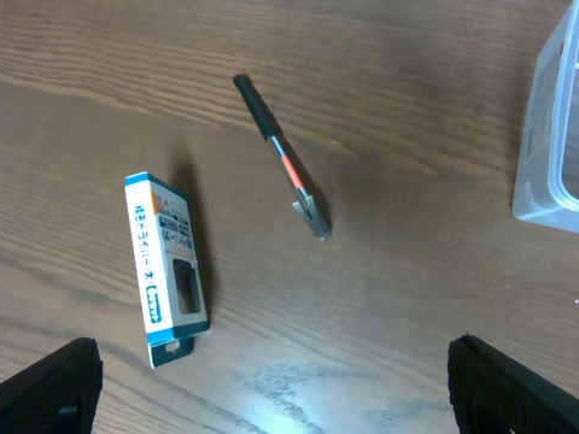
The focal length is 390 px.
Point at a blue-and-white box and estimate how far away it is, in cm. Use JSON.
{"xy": [158, 215], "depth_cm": 30.9}
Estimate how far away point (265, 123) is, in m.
0.38
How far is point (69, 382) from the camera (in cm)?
8.1
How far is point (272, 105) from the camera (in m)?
0.39
